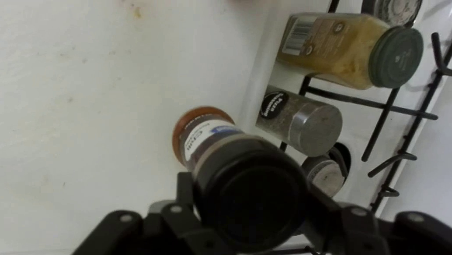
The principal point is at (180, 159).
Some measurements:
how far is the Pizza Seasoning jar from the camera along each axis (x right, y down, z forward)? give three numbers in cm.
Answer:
[9.3, -3.0, 25.5]
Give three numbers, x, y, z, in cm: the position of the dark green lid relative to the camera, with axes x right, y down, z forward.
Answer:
[15.4, -7.2, 22.9]
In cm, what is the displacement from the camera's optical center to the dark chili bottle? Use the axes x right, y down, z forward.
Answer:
[1.3, -1.1, 17.5]
